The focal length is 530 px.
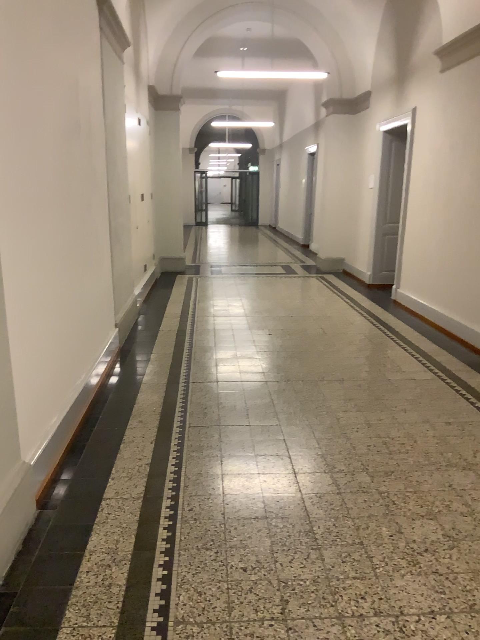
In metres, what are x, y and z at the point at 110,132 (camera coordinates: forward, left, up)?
(4.80, 1.17, 1.63)

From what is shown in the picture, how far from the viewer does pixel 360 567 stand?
218 centimetres

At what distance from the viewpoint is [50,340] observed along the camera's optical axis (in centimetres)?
288

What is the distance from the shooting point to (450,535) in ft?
7.86

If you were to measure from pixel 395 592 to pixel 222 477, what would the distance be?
3.50 feet

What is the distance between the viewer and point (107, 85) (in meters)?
4.59

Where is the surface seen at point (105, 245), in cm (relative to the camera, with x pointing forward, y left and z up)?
(453, 115, 58)

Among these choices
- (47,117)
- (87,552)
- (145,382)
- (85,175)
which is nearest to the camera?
(87,552)

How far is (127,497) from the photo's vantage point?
104 inches

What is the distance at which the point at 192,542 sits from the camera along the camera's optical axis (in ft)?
7.57

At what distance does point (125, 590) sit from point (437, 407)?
2553mm

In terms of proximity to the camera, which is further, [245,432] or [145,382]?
[145,382]

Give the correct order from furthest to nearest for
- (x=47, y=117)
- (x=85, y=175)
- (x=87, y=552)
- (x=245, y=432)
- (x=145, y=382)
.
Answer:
(x=145, y=382), (x=85, y=175), (x=245, y=432), (x=47, y=117), (x=87, y=552)

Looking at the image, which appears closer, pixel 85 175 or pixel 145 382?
pixel 85 175

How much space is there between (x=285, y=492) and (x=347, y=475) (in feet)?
1.30

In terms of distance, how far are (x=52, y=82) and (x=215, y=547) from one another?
255 centimetres

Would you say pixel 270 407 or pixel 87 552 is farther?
pixel 270 407

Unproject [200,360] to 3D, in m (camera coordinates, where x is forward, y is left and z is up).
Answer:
(4.71, 0.35, -0.42)

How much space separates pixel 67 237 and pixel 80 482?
4.81 ft

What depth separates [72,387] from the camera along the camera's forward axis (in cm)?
339

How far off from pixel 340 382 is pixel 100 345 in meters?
1.97

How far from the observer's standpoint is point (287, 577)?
212cm

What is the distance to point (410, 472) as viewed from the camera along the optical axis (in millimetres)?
2900
